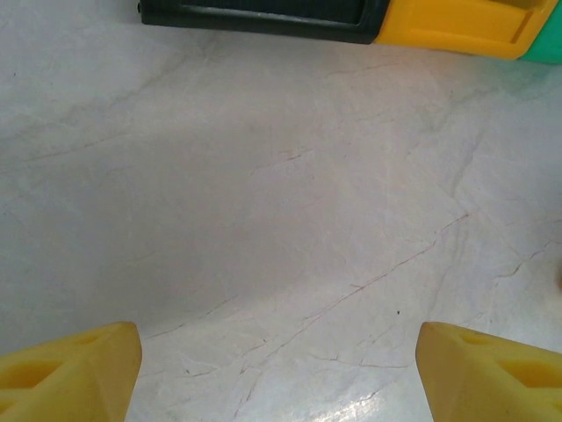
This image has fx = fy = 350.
> Estimate the straight-line distance from the gripper tips to the orange-yellow bin at (457, 26). In cm, please. Digits only.
20.8
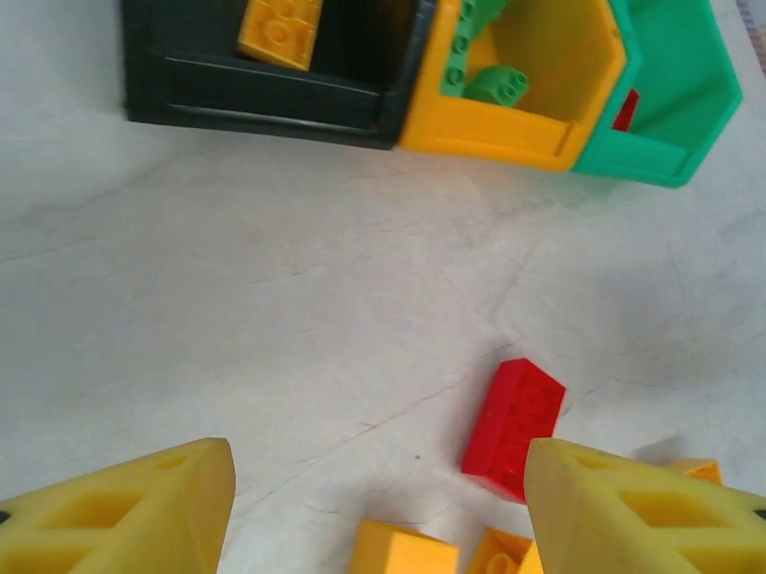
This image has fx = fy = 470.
> Estimate the straight-line distance from the gripper tips to the red brick at (515, 425). In cm, please. Digits only.
15.4
